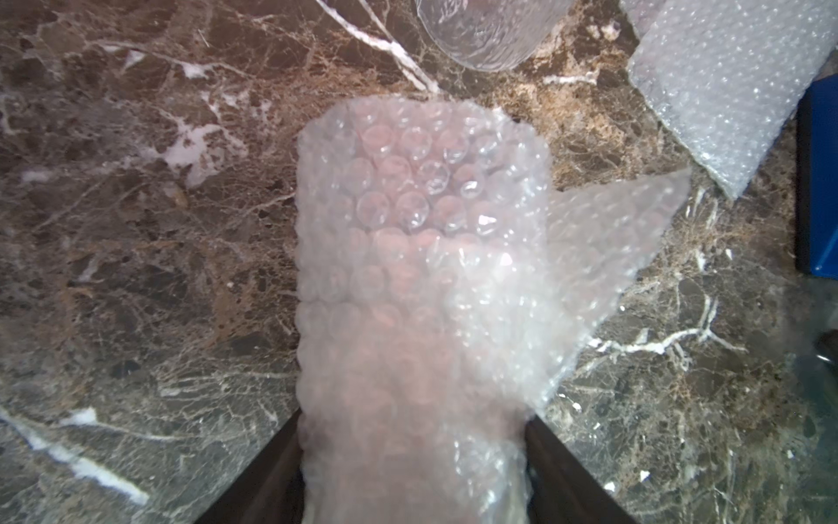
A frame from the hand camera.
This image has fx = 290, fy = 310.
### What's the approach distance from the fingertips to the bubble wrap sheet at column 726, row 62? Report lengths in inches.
About 7.3 inches.

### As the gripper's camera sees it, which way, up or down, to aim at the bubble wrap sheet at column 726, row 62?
Up.

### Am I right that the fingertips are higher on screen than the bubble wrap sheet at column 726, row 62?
No.

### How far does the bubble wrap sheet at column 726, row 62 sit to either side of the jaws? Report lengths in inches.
Right by 9.0 inches.

